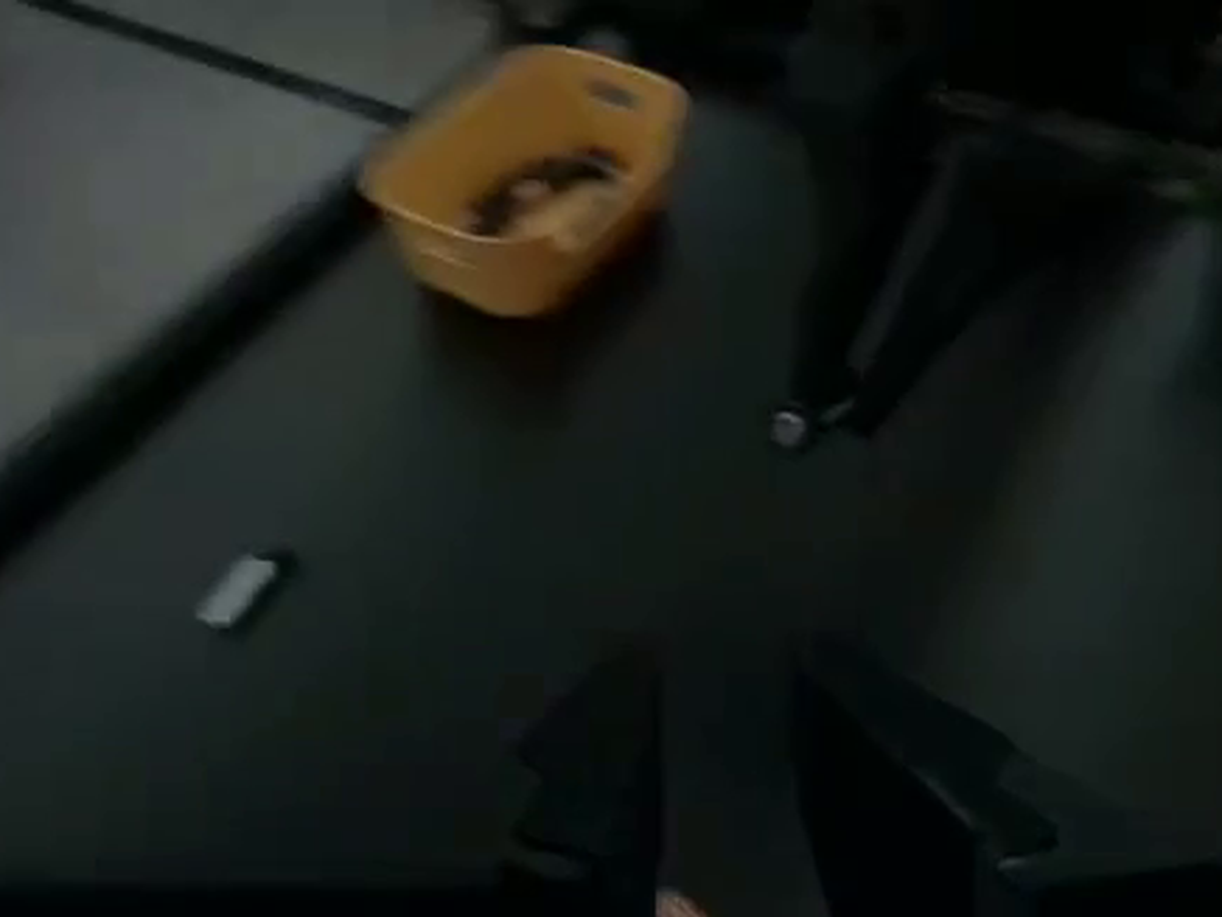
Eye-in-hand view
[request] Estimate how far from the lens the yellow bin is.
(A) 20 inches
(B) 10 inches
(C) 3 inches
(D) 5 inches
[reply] (A) 20 inches
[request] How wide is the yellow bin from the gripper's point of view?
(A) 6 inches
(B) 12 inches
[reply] (A) 6 inches
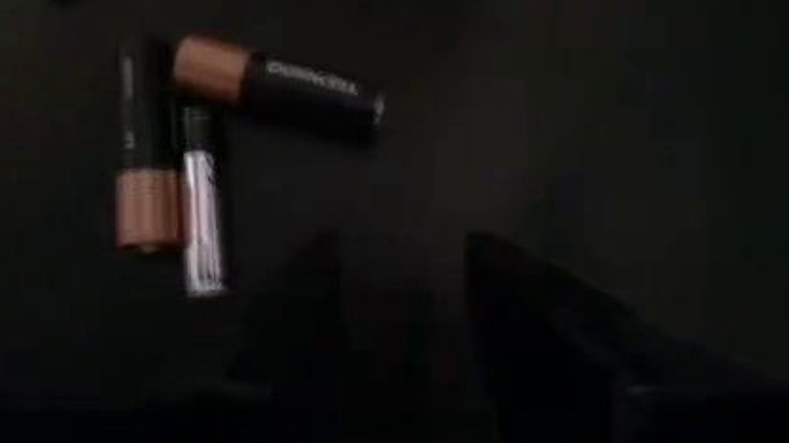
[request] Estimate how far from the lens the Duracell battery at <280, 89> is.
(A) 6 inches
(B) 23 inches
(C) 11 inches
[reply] (A) 6 inches
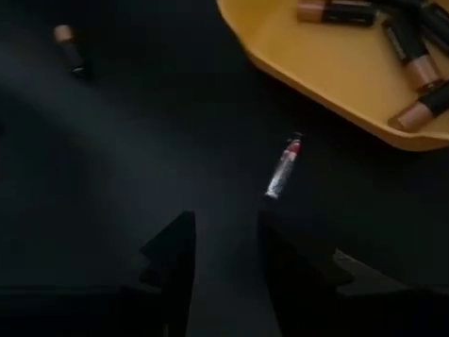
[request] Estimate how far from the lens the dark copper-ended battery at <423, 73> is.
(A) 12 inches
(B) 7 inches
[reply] (B) 7 inches
